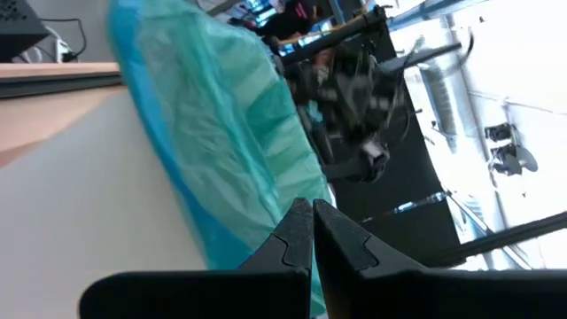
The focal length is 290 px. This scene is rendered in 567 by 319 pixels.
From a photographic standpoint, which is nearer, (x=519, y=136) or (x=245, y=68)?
(x=245, y=68)

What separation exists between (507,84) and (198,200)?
4058 millimetres

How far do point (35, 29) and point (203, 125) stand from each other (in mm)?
832

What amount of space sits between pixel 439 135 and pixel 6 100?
13.067 ft

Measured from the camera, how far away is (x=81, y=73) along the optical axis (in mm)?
438

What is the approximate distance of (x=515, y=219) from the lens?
340.4 centimetres

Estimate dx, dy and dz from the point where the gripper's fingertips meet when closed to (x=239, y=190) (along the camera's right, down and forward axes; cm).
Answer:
(-3.1, -0.7, 1.8)

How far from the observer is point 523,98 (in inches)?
120.62

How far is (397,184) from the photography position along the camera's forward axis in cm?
274.6

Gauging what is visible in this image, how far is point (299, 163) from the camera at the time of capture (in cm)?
34.5

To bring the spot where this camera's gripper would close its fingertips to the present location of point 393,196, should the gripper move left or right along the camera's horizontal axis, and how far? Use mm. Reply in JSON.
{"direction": "right", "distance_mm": 1026}

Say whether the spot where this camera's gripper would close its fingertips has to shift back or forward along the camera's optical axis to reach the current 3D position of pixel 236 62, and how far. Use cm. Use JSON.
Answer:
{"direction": "forward", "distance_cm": 16.6}

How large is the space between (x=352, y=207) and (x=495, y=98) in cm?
231.9

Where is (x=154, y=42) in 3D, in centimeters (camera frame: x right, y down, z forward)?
(-5.6, -5.2, 12.2)

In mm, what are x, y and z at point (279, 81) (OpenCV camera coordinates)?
(-7, -93, 329)

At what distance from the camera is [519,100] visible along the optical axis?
311.1 cm

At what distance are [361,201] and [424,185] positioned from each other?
0.618m

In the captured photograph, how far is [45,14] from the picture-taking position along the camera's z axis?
135.6 centimetres

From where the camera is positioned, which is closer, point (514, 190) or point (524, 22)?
point (524, 22)

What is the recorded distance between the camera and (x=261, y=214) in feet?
0.423

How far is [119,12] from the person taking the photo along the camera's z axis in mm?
121

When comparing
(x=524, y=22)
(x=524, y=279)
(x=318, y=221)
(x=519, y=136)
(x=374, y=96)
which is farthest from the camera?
(x=519, y=136)

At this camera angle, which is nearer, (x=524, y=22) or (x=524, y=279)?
(x=524, y=279)

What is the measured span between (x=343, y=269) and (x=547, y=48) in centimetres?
365.2

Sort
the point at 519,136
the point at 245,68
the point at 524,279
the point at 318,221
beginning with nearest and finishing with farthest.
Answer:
the point at 524,279, the point at 318,221, the point at 245,68, the point at 519,136

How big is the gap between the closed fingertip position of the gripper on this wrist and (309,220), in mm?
25

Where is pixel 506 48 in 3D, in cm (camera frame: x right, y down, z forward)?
(233.6, -121.0, 300.7)
